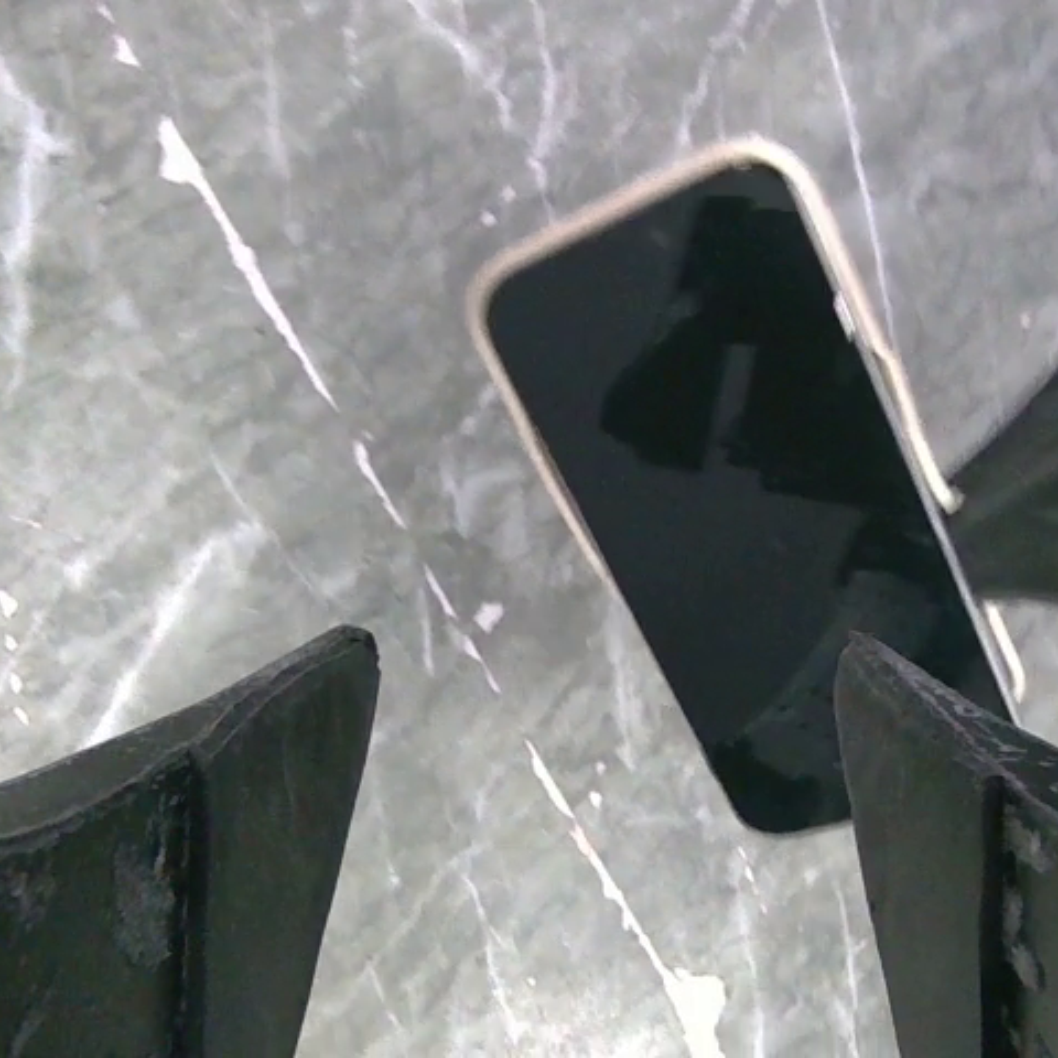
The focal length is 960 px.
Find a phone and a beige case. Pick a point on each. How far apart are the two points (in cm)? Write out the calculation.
Phone: at (695, 369), depth ≈ 19.3 cm
Beige case: at (739, 153), depth ≈ 17.7 cm
Gap in the image plane ≈ 3.8 cm
Depth gap = 19.3 − 17.7 = 1.6 cm
Straight-line distance = √(gap in the image plane² + depth gap²) = √(3.8² + 1.6²) = 4.1 cm
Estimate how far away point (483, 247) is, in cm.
29.1
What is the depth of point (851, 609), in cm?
20.5
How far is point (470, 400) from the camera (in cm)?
28.3
